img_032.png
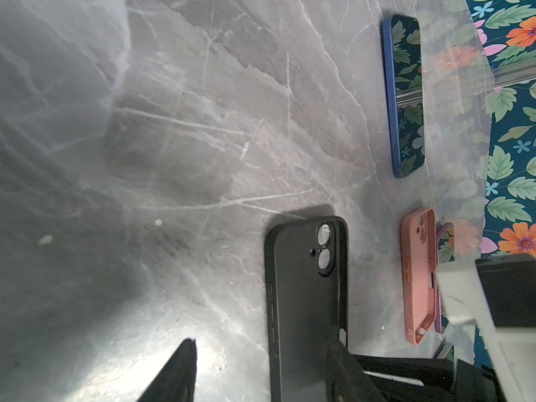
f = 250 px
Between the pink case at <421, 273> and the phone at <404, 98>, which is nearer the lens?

The phone.

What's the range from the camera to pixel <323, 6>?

191 mm.

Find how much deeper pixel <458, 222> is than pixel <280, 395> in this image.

282 mm.

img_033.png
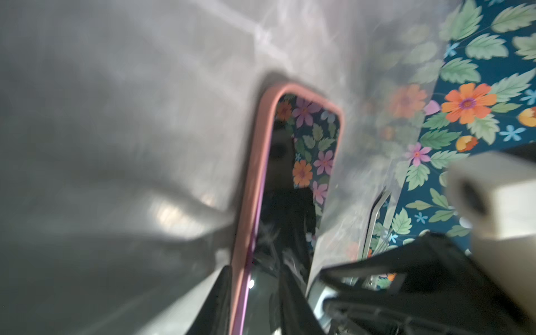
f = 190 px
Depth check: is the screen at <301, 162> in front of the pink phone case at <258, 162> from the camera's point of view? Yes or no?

No.

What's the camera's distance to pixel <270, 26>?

84 mm.

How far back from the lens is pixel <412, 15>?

211 mm.

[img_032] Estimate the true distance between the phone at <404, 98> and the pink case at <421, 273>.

205 mm.

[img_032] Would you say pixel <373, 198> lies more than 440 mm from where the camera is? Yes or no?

No.

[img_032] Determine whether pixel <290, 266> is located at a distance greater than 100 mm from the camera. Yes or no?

Yes.

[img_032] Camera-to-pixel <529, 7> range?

476 mm.

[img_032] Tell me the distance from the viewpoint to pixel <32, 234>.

87 mm.

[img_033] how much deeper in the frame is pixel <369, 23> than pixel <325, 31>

34 mm.

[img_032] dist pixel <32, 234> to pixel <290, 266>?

134 mm.

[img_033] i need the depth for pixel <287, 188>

111 mm.

